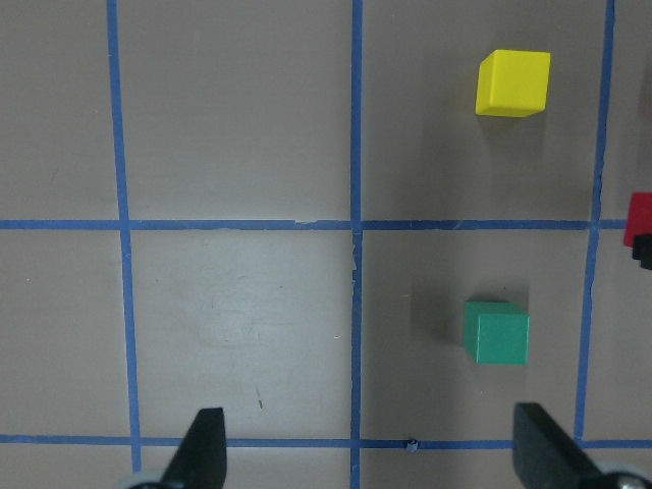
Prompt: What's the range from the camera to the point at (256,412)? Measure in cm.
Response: Close to 51.4 centimeters.

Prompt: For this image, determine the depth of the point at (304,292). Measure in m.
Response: Around 0.496 meters.

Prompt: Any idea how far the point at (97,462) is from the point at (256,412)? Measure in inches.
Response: Best guess: 7.5 inches.

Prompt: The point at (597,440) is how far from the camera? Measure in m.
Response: I'd estimate 0.511 meters.

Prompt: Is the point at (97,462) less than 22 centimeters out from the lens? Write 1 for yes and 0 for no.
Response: 0

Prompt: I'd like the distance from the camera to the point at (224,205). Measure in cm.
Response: Estimated at 48.6 centimeters.

